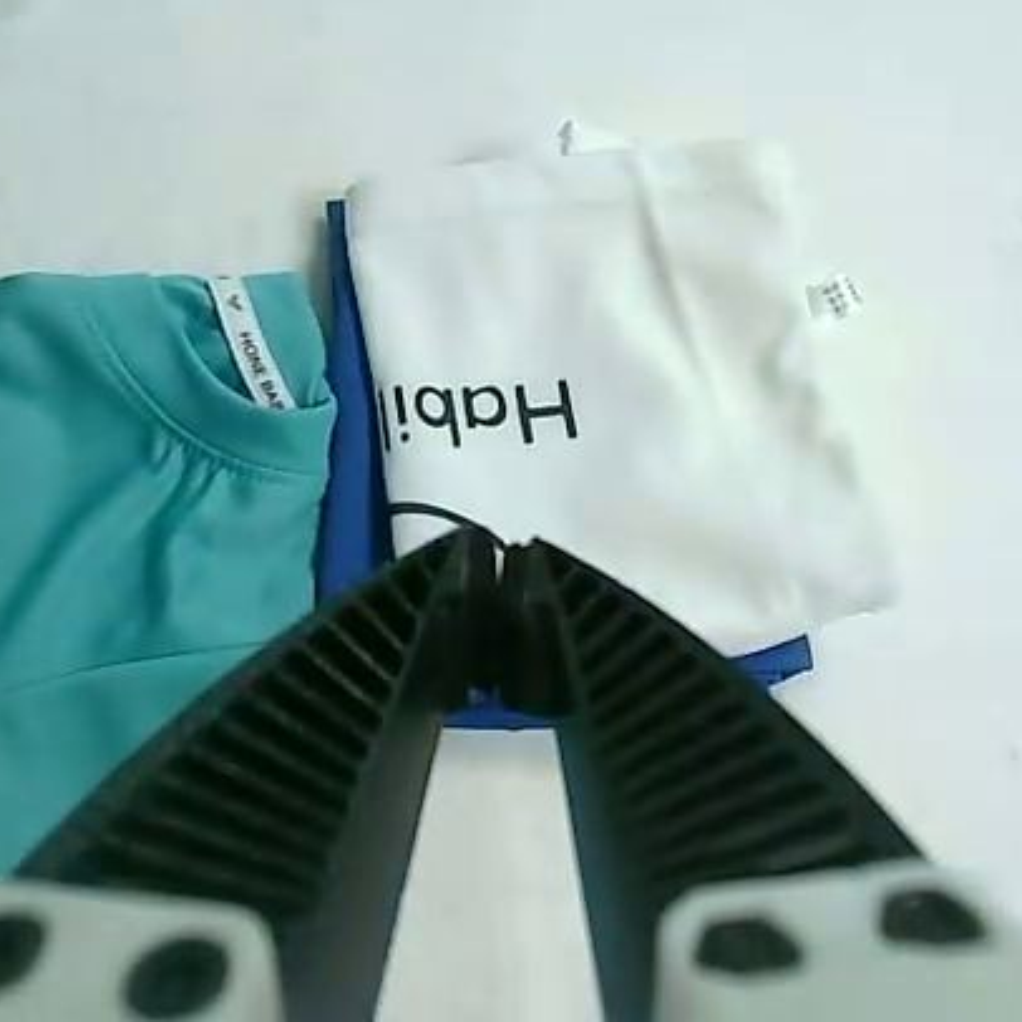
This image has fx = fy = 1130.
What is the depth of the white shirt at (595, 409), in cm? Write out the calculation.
Physical span: about 13.1 cm
Endpoints: (381, 444), (813, 375)
Span in pixels = sqrt((813 - 381)^2 + (444 - 375)^2) = 437 px
Depth = focal length * physical span / span in pixels = 1130 * 13.1 / 437 = 33.9 cm
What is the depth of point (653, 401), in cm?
34.0
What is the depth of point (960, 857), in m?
0.35
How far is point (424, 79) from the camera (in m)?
0.41
